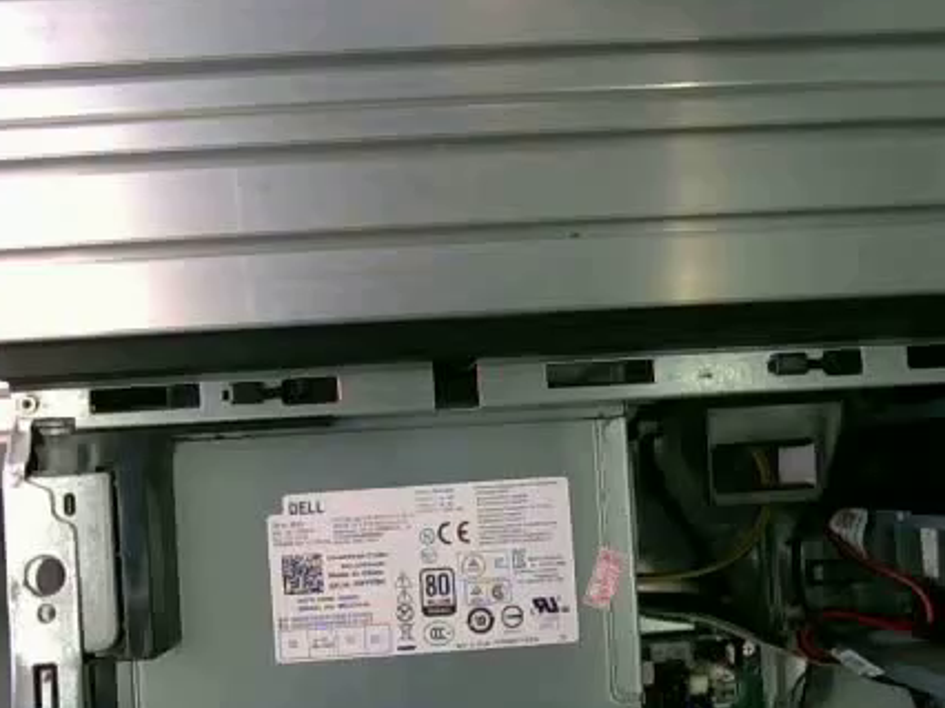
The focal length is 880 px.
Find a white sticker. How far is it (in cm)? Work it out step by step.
Pixel: (464, 564)
Opposite edges: (270, 580), (573, 560)
Size in the image = sqrt((573 - 270)^2 + (580 - 560)^2) = 304 px
True size ≈ 7.7 cm
Distance = focal length * true size / size in the image = 880 * 7.7 / 304 = 22.3 cm
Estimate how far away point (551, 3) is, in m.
0.388
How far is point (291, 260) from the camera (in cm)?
38.3
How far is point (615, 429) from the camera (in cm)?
22.6
